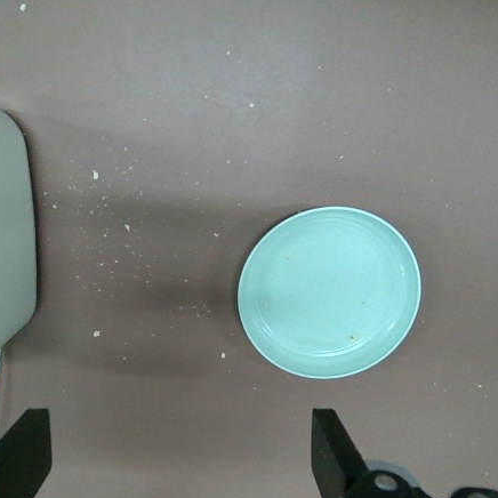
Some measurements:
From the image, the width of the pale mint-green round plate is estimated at 20.1 centimeters.
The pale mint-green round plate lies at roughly 50.0 centimeters from the camera.
